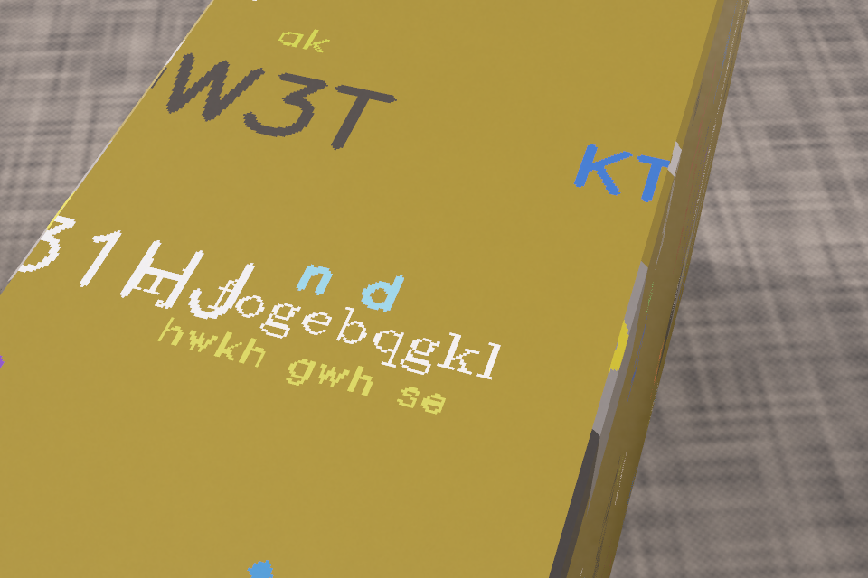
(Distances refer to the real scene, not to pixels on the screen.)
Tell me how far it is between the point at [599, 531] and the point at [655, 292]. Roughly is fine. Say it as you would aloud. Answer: three centimetres
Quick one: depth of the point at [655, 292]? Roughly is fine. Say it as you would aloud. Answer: sixteen centimetres
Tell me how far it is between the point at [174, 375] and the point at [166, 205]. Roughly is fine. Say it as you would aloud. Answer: two centimetres
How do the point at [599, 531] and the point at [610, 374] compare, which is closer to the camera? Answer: the point at [610, 374]
